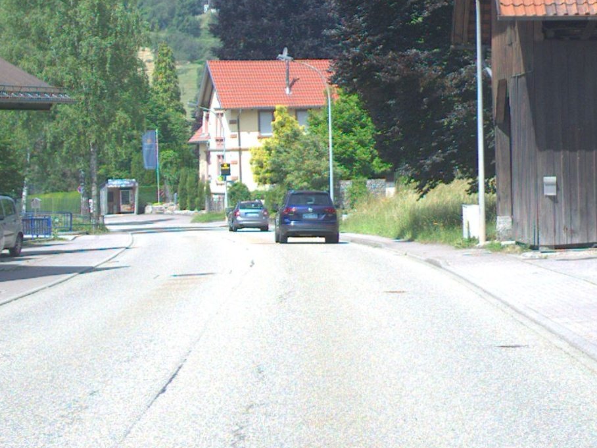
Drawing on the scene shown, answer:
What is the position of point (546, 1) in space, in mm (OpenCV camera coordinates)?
(4702, -4196, 42678)

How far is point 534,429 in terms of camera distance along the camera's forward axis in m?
14.5

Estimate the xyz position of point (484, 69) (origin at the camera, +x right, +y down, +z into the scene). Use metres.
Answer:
(4.83, -3.99, 58.57)

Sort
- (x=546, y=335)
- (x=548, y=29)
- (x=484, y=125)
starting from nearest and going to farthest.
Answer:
1. (x=546, y=335)
2. (x=548, y=29)
3. (x=484, y=125)

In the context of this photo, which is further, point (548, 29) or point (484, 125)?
point (484, 125)

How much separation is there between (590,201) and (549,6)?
4014 mm

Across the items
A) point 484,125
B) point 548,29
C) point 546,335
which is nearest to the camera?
point 546,335

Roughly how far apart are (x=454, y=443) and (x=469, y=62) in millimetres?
45743

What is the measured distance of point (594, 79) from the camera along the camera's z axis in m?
43.9

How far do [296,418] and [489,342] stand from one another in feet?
24.6

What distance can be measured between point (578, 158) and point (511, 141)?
13.4 meters

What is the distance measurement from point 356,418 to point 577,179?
29.4m

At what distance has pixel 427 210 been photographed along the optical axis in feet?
223

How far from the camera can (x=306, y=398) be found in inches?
645

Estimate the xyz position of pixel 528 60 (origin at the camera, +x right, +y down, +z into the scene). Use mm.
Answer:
(4982, -3518, 48613)

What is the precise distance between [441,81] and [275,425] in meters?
43.1

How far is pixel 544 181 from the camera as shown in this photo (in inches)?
1810

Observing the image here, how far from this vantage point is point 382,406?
15735 mm

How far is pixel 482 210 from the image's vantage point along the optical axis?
61.5m

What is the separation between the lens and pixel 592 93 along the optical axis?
144 ft

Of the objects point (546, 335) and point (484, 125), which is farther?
point (484, 125)

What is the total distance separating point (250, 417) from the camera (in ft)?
49.5
